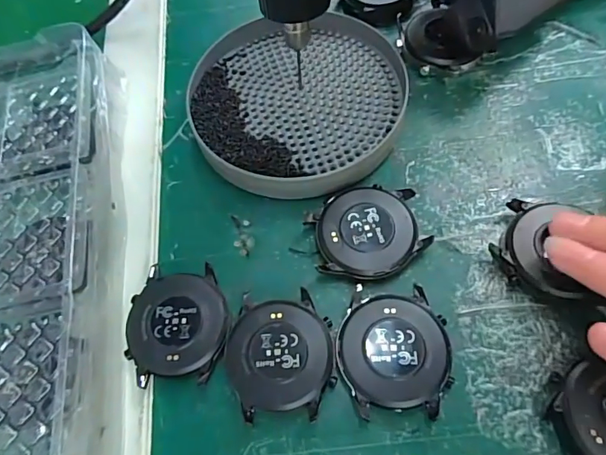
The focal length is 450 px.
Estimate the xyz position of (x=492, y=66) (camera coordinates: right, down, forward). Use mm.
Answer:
(106, -90, 256)

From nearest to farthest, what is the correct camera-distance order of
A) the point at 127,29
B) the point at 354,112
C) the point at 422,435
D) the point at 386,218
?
the point at 422,435
the point at 386,218
the point at 354,112
the point at 127,29

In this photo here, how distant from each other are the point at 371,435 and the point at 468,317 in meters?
0.064

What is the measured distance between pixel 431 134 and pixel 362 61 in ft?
0.189

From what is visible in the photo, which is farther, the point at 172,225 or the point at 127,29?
the point at 127,29

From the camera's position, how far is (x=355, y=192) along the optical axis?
21.3 cm

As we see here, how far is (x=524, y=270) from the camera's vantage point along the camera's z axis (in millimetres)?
194

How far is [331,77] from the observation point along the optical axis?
25.0cm

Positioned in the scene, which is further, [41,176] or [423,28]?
[423,28]

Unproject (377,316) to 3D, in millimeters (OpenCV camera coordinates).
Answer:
(31, 37, 188)

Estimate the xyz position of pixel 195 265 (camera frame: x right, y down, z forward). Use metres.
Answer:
(-0.052, 0.018, 0.215)

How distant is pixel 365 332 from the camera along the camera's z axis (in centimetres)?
18.5

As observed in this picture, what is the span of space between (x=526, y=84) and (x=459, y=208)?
0.088m

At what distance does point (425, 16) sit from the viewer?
263 mm

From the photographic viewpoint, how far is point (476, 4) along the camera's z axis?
219mm

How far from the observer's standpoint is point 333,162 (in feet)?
0.742

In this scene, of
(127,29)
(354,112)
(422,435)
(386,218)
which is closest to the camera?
(422,435)

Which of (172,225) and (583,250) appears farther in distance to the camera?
(172,225)

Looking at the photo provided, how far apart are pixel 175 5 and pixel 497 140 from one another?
0.727 feet

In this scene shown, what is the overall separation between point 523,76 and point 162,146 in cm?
20.2

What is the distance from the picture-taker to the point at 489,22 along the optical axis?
0.217m

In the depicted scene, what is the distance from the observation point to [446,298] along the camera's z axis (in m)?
0.200

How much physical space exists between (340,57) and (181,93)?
9.5cm
